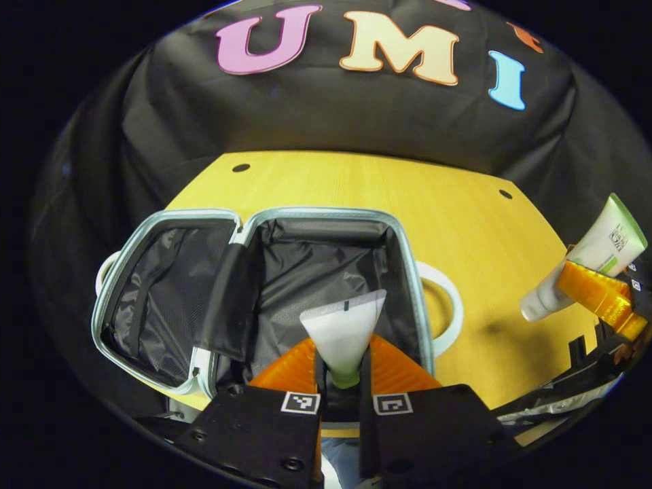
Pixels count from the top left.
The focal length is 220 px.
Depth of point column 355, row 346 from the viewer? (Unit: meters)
0.107m
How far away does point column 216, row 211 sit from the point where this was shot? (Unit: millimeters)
331mm
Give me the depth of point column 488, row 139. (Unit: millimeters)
486mm
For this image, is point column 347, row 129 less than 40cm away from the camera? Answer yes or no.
no
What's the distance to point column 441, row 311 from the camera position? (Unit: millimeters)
263mm
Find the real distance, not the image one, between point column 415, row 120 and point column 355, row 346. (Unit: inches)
25.9in
